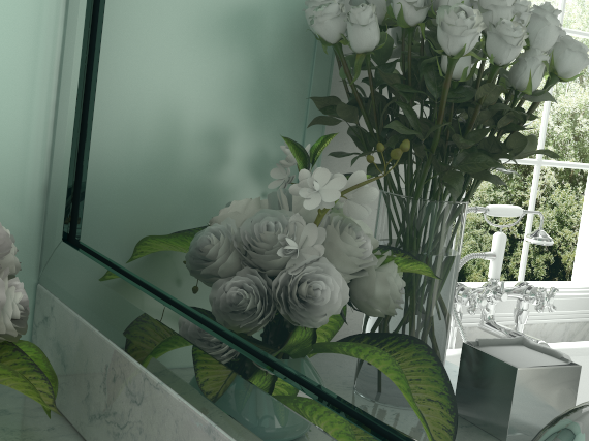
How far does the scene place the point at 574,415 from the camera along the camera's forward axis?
0.52 metres

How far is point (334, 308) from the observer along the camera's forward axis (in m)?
0.71

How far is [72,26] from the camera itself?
3.79 ft

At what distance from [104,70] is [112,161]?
12cm

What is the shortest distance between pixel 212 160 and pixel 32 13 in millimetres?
449

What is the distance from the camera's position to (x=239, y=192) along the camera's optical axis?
32.5 inches

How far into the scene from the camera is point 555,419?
53 centimetres

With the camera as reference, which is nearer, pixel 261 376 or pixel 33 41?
pixel 261 376

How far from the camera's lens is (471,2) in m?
0.59

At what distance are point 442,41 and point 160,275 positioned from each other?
0.45 m

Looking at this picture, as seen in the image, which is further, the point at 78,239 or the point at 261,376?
the point at 78,239

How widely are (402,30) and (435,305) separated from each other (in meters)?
0.19

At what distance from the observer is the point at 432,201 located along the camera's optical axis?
0.62 metres

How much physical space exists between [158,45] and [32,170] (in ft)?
1.09

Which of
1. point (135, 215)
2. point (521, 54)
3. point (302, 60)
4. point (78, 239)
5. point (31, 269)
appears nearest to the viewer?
point (521, 54)

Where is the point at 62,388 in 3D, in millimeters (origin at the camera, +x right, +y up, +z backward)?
(-290, -210, -1141)

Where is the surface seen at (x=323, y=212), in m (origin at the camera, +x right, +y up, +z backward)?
(0.02, 0.01, -0.72)

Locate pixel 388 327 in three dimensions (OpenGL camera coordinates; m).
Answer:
(0.07, -0.07, -0.65)

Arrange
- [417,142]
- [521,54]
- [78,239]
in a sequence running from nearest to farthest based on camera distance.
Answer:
1. [521,54]
2. [417,142]
3. [78,239]

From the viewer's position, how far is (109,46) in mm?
1090

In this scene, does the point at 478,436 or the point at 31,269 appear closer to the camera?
the point at 478,436

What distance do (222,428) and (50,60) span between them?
1.98 ft

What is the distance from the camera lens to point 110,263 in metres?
1.07
